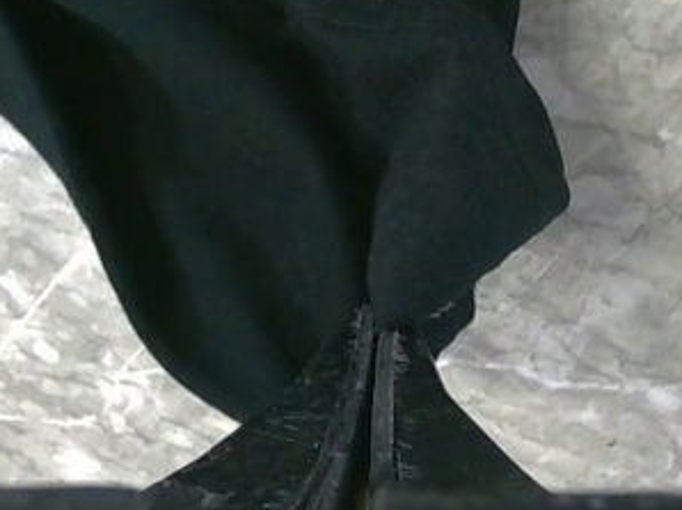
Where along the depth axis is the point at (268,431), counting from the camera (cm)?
9.5cm
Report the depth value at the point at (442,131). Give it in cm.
20.9cm
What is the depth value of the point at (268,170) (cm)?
24.1cm
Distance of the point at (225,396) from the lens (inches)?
10.6in
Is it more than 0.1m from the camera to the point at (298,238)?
yep
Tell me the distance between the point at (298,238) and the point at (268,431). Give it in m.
0.150m
